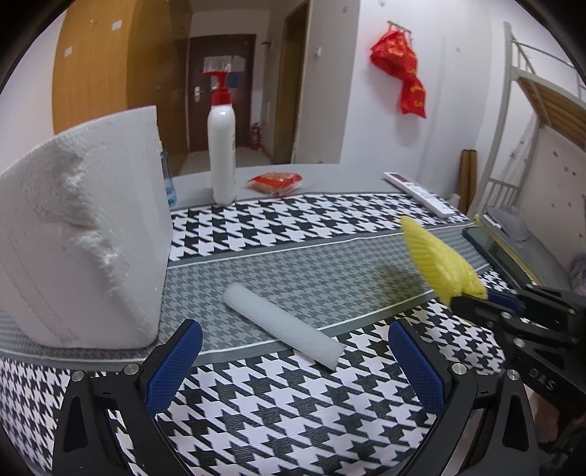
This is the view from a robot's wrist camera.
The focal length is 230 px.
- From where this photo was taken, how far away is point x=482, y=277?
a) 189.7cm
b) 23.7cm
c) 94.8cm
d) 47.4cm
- b
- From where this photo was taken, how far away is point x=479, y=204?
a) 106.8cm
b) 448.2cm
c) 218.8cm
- a
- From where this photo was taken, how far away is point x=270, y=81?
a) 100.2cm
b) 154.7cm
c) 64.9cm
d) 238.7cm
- d
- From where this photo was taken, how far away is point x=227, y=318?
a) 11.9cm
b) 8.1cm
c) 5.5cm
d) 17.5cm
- d
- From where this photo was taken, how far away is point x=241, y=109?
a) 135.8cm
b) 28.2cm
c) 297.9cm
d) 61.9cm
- c
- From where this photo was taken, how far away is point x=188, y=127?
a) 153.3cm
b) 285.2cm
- b
